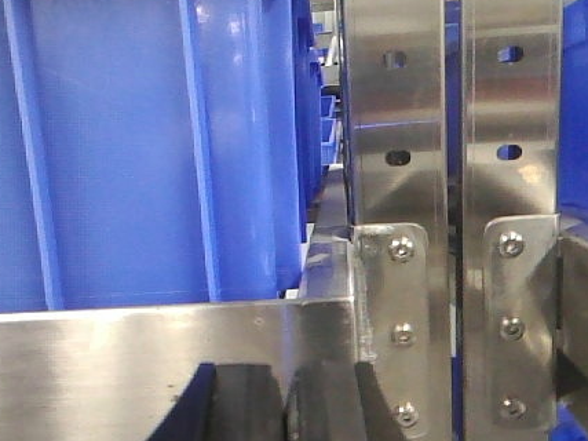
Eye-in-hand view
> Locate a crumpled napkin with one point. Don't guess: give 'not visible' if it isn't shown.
not visible
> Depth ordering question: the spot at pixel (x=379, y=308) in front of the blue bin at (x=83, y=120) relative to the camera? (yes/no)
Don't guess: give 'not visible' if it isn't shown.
no
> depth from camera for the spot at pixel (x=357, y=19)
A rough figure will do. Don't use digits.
thirteen inches
